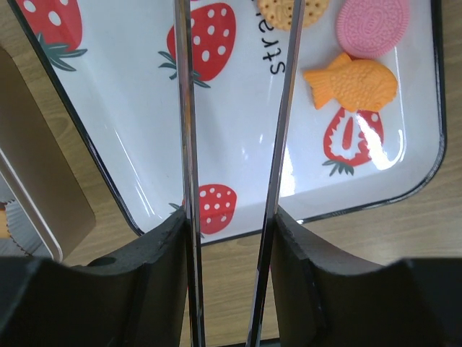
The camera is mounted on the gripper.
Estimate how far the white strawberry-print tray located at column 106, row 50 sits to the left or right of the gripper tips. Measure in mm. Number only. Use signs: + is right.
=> -92
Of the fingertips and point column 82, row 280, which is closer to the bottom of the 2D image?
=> point column 82, row 280
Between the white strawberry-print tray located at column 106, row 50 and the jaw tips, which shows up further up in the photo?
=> the white strawberry-print tray located at column 106, row 50
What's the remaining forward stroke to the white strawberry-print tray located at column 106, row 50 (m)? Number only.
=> 0.123
